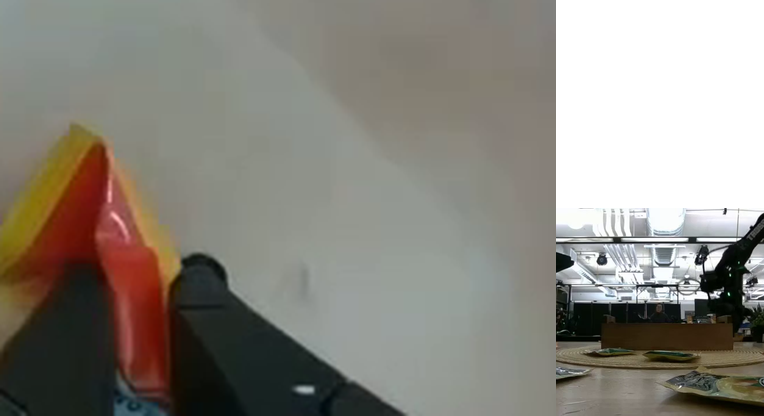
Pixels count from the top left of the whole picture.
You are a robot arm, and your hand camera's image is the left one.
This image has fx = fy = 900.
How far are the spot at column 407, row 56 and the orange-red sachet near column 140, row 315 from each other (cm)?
5.1 centimeters.
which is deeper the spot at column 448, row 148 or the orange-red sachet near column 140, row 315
The spot at column 448, row 148.
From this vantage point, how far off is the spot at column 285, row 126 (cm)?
12.5 centimeters.
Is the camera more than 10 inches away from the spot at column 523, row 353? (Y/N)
N.
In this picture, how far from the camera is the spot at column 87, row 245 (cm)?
10.3 centimeters.
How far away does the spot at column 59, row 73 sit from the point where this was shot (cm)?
11.5 centimeters.
